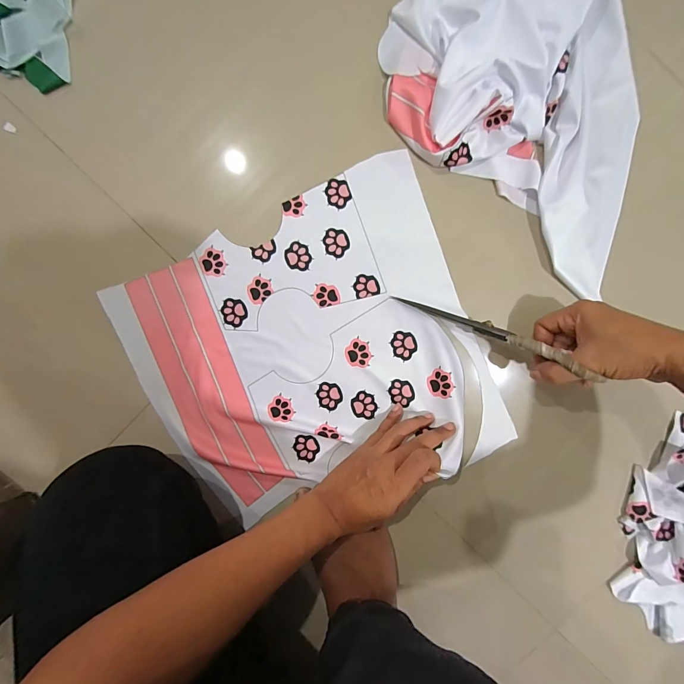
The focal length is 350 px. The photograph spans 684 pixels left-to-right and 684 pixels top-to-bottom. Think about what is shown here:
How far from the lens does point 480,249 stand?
464 mm

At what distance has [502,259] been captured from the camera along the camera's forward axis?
459 millimetres

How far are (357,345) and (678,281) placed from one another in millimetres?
417

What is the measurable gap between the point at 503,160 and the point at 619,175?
146mm

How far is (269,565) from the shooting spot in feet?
1.07

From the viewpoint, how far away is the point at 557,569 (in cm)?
47.4

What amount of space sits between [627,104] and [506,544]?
0.58 m

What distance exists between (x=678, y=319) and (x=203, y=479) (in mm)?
654

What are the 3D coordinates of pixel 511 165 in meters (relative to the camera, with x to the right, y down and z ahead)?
(0.214, -0.223, 0.445)

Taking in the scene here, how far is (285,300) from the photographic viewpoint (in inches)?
17.96

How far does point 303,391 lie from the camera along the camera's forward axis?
0.46 m

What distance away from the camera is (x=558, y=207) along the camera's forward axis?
424mm

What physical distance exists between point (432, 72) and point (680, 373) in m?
0.41

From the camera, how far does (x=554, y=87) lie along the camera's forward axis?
1.373ft

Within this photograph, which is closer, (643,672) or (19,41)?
(19,41)

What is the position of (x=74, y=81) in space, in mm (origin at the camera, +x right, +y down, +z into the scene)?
(-332, -323, 437)

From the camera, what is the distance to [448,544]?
1.545 ft

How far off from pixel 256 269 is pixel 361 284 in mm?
137

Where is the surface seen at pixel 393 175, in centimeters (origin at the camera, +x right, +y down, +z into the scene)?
(6.5, -20.9, 44.5)
